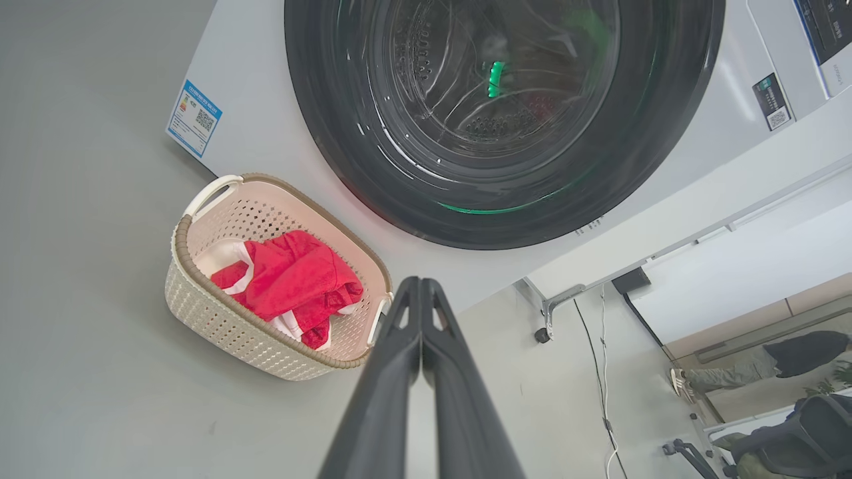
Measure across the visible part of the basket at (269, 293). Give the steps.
True span ≈ 23.0 cm
Opposite edges: (230, 354), (324, 210)
Span in pixels = √((324 − 230)² + (354 − 210)²) = 172 px
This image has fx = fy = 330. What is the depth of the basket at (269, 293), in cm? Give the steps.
Distance from the camera = focal length × true span / span in pixels = 330 × 23.0 / 172 = 44.1 cm
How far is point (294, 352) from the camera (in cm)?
37.6
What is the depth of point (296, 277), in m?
0.427
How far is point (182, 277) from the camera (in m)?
0.329
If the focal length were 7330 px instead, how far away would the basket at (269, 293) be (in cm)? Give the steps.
Distance from the camera = focal length × true span / span in pixels = 7330 × 23.0 / 172 = 980.2 cm
